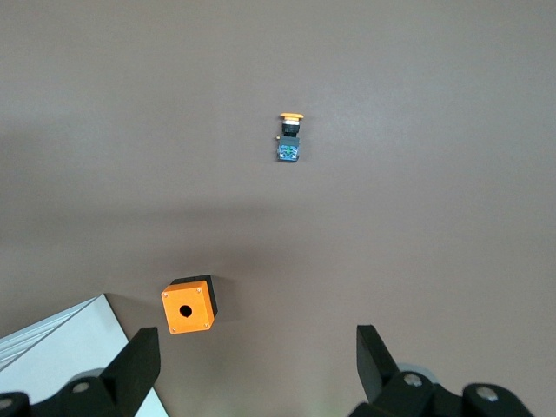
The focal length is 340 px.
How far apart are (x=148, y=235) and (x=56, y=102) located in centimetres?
28.2

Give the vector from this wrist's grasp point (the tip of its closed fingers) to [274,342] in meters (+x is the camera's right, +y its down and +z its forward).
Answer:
(0.001, 0.195, 0.479)

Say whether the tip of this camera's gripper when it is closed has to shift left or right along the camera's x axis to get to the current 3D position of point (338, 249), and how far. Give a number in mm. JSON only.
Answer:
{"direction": "right", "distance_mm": 116}

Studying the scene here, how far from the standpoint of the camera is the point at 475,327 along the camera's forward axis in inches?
24.51

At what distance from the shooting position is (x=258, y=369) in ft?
2.148

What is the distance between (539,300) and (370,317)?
1.007ft

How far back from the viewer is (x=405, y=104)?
0.562m

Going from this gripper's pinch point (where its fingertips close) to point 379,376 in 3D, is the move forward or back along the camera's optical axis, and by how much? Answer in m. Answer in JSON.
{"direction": "back", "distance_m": 0.048}

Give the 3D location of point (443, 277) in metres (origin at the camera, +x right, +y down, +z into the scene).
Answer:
(0.298, 0.123, 0.609)

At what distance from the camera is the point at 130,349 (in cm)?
12.8

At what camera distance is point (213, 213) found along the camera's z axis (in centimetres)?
60.6

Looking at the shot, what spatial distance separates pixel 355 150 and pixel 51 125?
0.537 metres

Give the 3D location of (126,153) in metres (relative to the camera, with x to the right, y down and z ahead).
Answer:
(-0.273, -0.101, 0.594)

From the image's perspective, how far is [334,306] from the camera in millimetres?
626

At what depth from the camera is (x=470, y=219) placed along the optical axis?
1.934ft

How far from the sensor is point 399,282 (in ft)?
2.014

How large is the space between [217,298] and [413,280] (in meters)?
0.364

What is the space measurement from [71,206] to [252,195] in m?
0.335

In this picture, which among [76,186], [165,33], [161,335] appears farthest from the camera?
[161,335]

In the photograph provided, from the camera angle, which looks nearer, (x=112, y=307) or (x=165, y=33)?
(x=165, y=33)

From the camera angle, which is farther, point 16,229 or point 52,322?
point 16,229

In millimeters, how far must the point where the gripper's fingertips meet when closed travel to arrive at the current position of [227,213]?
452

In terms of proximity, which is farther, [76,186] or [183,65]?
[76,186]

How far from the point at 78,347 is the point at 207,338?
0.713 feet

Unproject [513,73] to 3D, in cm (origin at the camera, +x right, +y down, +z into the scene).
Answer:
(38.4, -22.4, 54.7)

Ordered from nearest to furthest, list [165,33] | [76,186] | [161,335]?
[165,33]
[76,186]
[161,335]

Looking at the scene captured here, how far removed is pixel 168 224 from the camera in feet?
2.008
